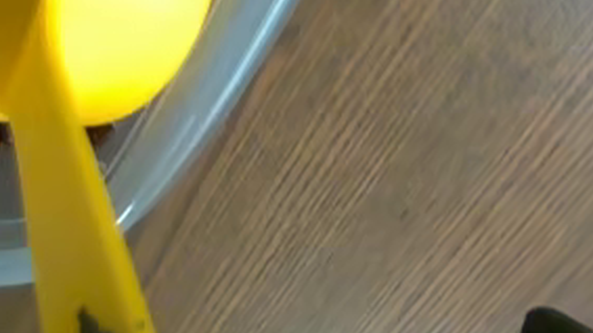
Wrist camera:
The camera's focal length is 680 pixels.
From the camera, how far is point [464, 273]? about 21.4 cm
closest to cam between point [497, 34] and point [472, 294]? point [497, 34]
Looking at this photo, what's the depth of point [449, 231]? about 20.8 cm
How much farther off is point [449, 281] than point [74, 264]? about 14.5 cm
What's the camera depth reading for point [208, 271]? about 21.4 cm
